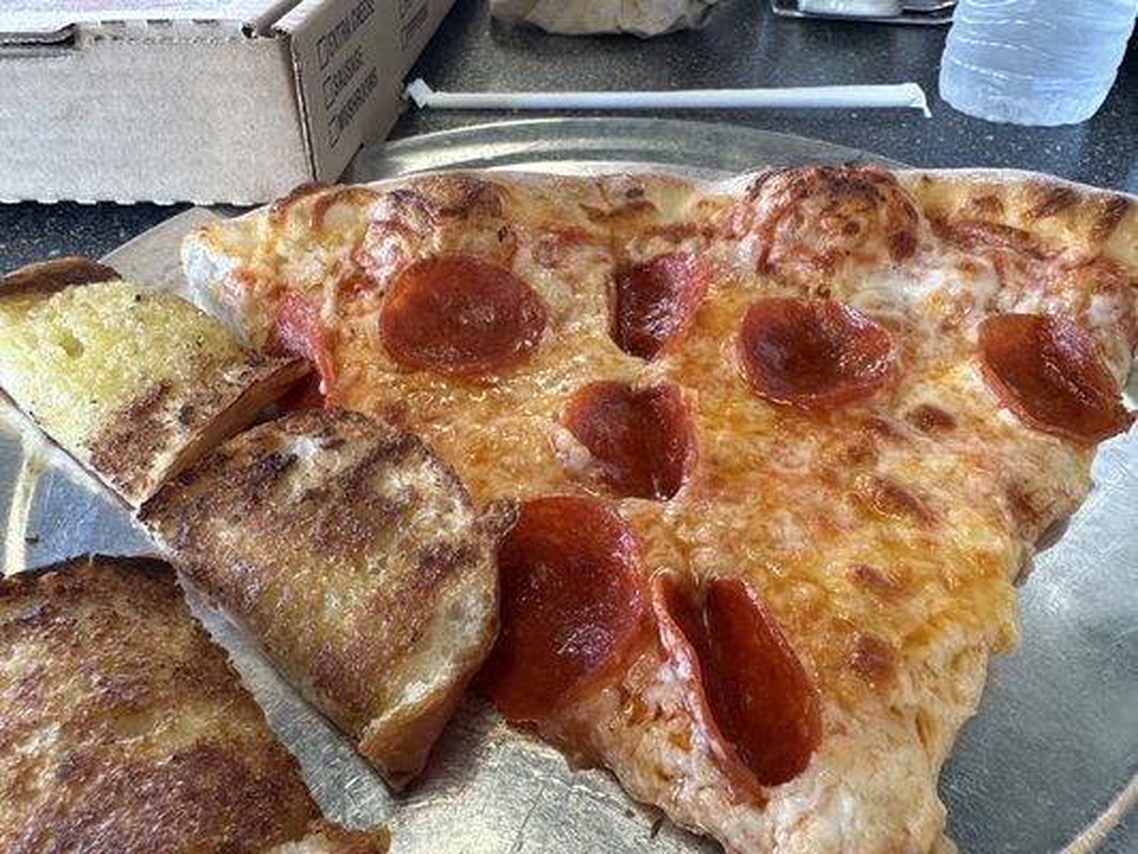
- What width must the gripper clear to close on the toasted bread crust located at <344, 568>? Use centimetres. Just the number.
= 6.1
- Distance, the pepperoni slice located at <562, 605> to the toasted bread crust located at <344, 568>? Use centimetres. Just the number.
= 3.9
